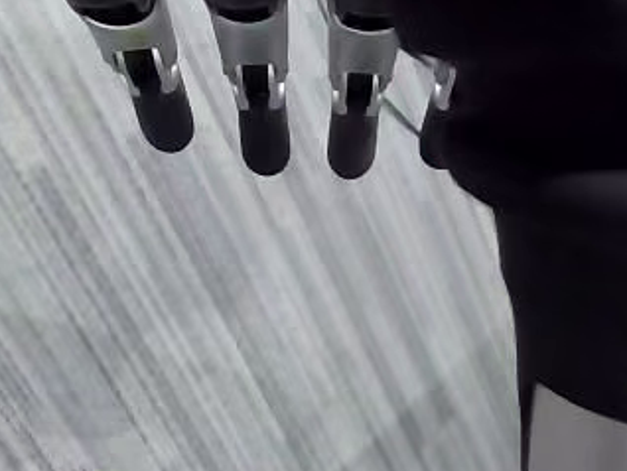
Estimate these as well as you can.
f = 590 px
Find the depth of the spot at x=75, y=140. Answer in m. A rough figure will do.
0.65
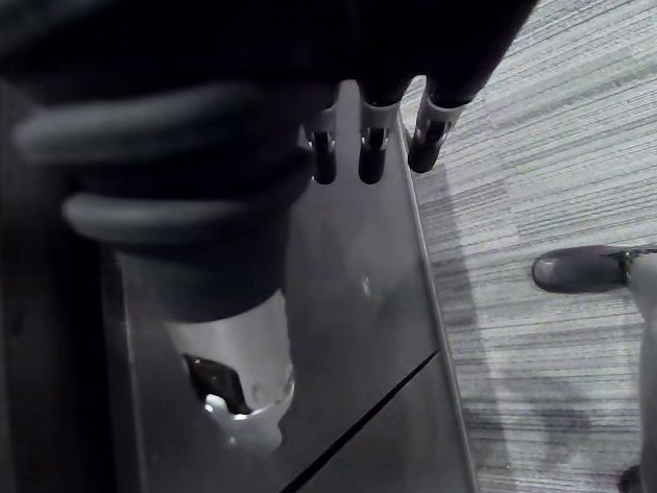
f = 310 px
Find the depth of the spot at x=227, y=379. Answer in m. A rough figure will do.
0.08
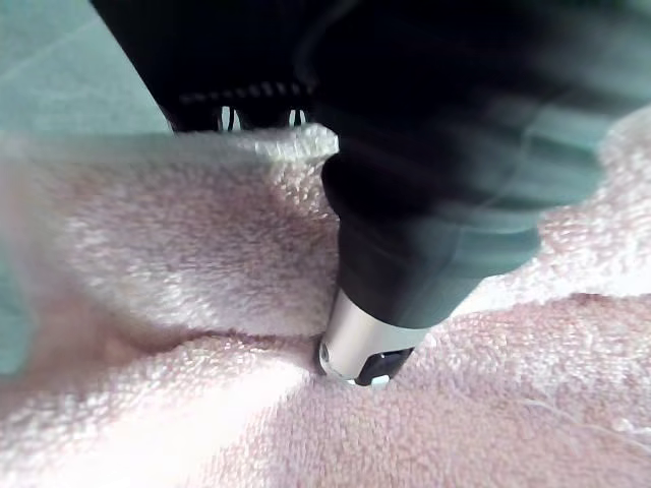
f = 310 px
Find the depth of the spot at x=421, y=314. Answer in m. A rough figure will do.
0.08
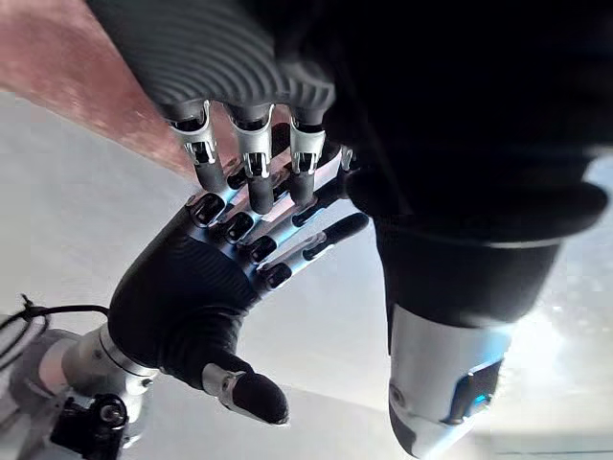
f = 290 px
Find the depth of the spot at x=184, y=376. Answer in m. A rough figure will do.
0.15
